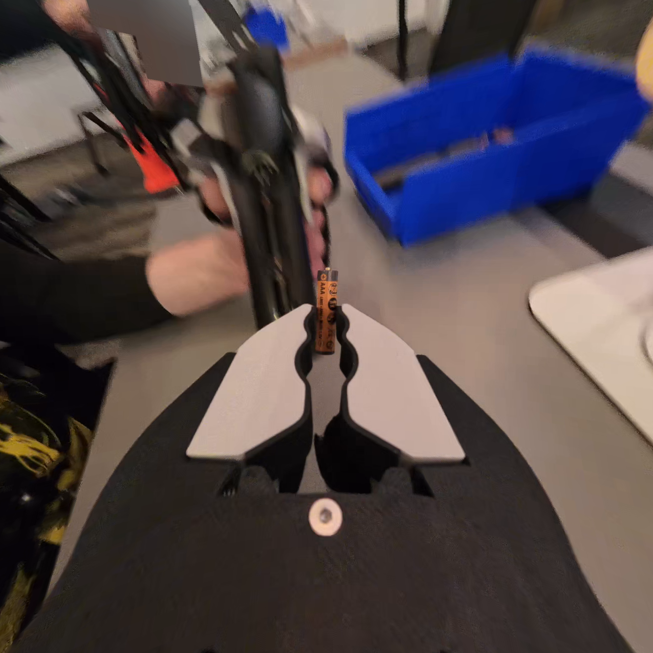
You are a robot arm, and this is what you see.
(1) Is the spot at (290, 84) at less than 2000 mm from the camera? (Y/N)
Solution: Y
(2) Is the spot at (529, 391) at less than 400 mm from the camera? (Y/N)
Solution: Y
(3) Is the spot at (139, 447) at less than 100 mm from the camera? (Y/N)
Solution: Y
(4) Is the spot at (576, 360) at less than 100 mm from the camera? (Y/N)
Solution: N
(5) Is the spot at (623, 47) at less than 1700 mm from the camera? (Y/N)
Solution: N
(6) Which one is closer to the lens, the spot at (453, 6) or the spot at (566, 388), in this image?
Solution: spot at (566, 388)
